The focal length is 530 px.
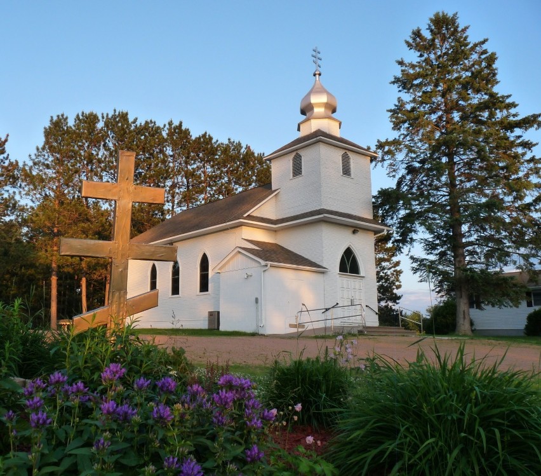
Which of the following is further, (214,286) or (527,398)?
(214,286)

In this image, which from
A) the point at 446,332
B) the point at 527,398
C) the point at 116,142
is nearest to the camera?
the point at 527,398

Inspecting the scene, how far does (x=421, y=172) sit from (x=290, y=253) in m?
8.92

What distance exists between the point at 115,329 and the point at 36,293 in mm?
39896

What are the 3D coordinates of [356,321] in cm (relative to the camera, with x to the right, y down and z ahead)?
(425, 411, 2630)

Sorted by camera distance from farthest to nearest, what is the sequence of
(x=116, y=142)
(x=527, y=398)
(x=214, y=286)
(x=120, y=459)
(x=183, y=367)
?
(x=116, y=142) > (x=214, y=286) > (x=183, y=367) > (x=527, y=398) > (x=120, y=459)

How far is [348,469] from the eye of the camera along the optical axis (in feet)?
12.0

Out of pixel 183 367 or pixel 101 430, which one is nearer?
pixel 101 430

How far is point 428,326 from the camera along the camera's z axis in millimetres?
32719

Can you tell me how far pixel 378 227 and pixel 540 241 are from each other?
826 cm

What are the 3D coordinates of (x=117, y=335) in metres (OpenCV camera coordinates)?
(-1.42, 0.90, 4.93)

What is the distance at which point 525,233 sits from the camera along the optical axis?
1096 inches

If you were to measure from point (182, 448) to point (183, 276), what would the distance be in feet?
91.4

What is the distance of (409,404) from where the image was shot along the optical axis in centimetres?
370

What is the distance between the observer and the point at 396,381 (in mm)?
3998

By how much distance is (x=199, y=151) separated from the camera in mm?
53531

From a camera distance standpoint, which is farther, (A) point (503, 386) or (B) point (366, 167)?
(B) point (366, 167)

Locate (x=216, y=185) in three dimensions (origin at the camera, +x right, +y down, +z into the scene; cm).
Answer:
(-537, -521, 5328)

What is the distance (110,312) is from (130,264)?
30.1 metres

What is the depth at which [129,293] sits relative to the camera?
35094 millimetres

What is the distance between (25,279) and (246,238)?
2402 cm

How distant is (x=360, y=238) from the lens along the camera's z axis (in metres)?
27.8

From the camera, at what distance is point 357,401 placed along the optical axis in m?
4.25
